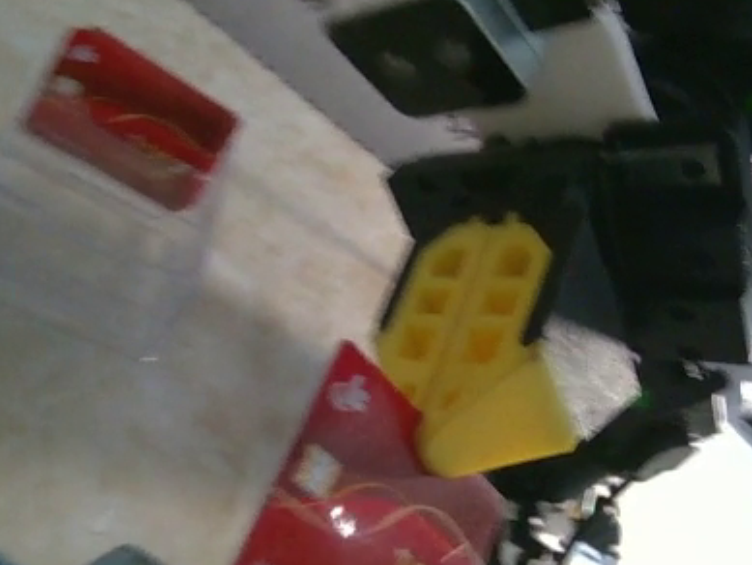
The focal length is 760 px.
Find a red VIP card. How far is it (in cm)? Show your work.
Location: (111, 109)
Opposite edges: (48, 71), (215, 165)
Apparent size = sqrt((215 - 48)^2 + (165 - 71)^2) = 192 px
Physical size ≈ 8.9 cm
Depth = focal length * physical size / apparent size = 760 * 8.9 / 192 = 35.2 cm
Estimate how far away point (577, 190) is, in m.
0.188
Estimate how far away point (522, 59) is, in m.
0.180
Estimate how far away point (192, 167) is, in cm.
39.0
